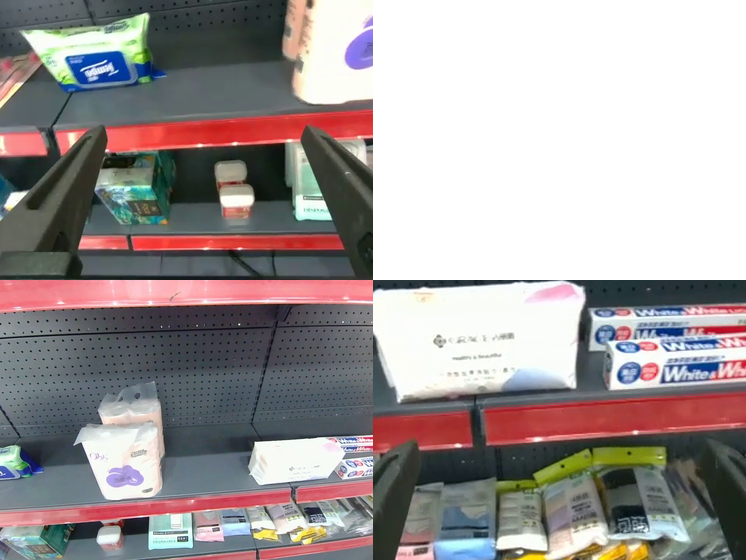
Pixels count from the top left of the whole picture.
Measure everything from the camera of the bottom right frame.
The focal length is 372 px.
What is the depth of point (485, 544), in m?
0.74
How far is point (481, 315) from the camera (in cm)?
35.7
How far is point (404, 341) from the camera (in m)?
0.36
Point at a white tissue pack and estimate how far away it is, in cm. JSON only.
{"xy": [474, 340], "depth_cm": 36.5}
